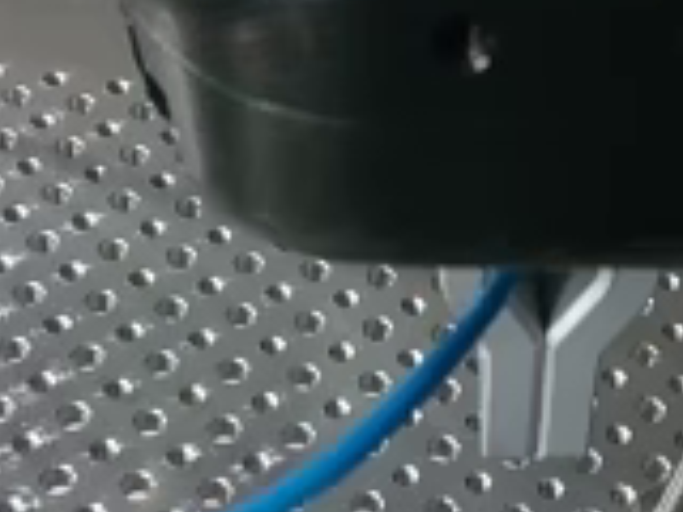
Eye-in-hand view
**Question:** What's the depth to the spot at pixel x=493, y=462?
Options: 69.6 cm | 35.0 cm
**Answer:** 35.0 cm

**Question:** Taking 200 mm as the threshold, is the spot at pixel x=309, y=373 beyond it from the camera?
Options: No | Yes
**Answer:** Yes

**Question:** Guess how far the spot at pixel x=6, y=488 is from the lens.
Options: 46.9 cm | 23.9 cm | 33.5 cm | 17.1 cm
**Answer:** 33.5 cm

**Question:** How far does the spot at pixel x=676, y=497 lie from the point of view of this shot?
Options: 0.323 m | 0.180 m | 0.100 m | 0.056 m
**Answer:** 0.323 m

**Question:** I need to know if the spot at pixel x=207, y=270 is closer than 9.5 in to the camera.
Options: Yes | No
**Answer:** No

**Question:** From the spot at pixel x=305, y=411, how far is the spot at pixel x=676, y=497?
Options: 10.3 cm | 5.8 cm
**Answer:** 10.3 cm

